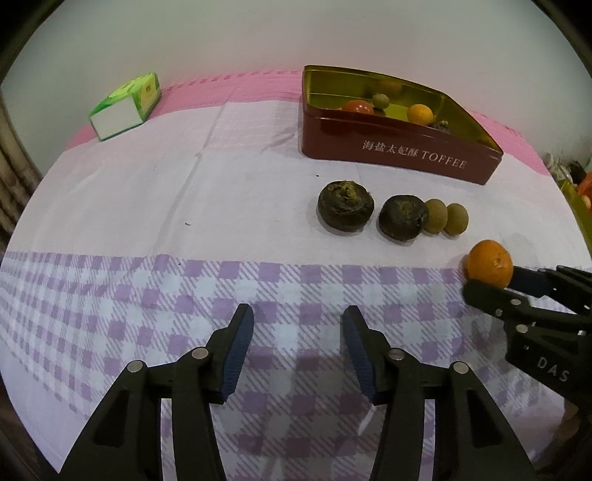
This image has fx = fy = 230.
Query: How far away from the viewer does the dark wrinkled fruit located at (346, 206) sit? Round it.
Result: It's 14 centimeters away.
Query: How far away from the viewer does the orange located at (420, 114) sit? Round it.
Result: It's 23 centimeters away.
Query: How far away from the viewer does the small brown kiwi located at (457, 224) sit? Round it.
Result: It's 15 centimeters away.
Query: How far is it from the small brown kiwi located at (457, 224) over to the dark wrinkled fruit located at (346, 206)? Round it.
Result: Roughly 9 centimeters.
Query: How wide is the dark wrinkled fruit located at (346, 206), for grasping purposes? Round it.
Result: 4 centimeters, roughly.
